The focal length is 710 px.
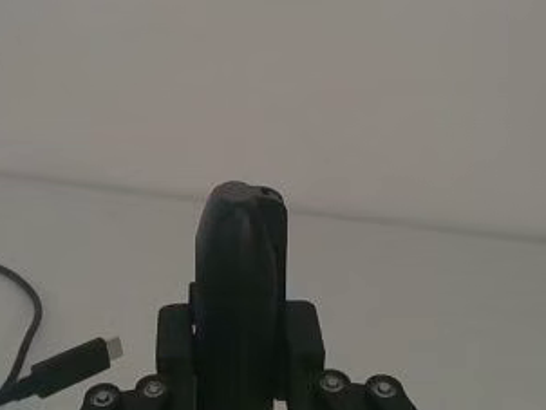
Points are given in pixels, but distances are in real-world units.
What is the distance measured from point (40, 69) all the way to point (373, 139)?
0.264m

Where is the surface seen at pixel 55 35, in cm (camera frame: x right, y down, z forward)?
(-16.6, -13.0, 52.8)

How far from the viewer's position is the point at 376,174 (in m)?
0.554

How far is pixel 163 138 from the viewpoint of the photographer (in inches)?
22.08

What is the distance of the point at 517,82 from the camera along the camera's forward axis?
0.504m

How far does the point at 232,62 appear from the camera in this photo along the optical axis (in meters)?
0.522

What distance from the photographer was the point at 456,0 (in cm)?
48.0

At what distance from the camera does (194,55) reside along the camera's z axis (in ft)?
1.715

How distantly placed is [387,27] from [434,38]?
0.033 m

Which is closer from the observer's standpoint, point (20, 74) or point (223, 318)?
point (223, 318)

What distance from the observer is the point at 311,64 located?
1.691 ft

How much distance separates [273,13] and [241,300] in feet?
1.243

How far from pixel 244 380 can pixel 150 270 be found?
28.1cm

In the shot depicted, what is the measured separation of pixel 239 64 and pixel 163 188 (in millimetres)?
125

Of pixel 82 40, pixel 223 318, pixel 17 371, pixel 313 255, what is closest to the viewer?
pixel 223 318

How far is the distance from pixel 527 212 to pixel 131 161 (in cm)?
30.9

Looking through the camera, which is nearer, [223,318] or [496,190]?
[223,318]

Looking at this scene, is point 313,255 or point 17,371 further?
point 313,255

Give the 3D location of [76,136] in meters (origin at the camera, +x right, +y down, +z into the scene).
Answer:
(-0.161, -0.056, 0.571)

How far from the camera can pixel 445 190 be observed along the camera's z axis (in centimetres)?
55.2

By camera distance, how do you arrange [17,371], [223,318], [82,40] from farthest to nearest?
[82,40] > [17,371] > [223,318]

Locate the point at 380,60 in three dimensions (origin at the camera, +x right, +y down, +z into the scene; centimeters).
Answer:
(7.5, -10.2, 50.8)

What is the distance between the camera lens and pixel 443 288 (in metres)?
0.436
